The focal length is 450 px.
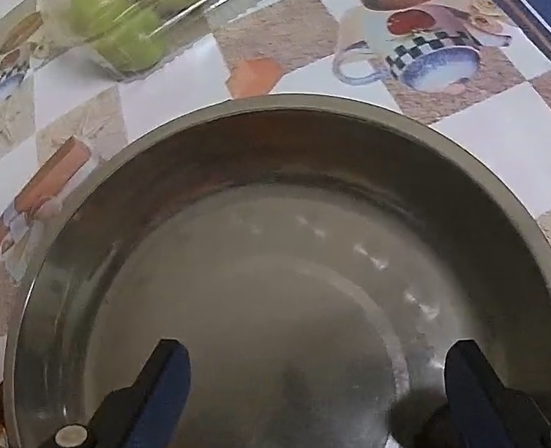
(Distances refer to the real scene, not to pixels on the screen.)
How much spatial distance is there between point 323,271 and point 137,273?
0.087 meters

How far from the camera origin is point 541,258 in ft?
0.436

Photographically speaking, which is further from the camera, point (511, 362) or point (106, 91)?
point (106, 91)

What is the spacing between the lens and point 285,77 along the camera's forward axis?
226 millimetres

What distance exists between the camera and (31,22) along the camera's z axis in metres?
0.323

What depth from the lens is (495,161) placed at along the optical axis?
0.181 metres

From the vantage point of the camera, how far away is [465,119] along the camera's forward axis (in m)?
0.191

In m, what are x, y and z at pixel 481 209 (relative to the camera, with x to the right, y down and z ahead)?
(0.074, -0.005, 0.150)

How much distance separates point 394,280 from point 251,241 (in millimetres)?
64

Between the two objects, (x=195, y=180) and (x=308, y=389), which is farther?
(x=195, y=180)

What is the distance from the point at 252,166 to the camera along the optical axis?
199mm

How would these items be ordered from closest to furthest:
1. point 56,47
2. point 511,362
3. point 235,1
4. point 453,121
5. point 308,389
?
point 511,362 → point 308,389 → point 453,121 → point 235,1 → point 56,47

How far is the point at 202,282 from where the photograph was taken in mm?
197

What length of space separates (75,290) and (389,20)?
8.41 inches

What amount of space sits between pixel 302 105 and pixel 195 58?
103mm

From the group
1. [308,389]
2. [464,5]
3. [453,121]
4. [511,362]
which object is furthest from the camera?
[464,5]

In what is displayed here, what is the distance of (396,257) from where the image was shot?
0.178 metres

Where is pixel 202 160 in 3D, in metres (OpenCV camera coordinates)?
(-0.033, -0.028, 0.196)

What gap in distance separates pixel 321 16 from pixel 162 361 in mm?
209

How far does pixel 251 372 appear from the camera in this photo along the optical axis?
17.9 centimetres

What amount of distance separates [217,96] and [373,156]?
0.099 m

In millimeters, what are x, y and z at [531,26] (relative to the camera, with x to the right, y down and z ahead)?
(138, -110, 200)

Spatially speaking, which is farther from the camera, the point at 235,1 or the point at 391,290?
the point at 235,1
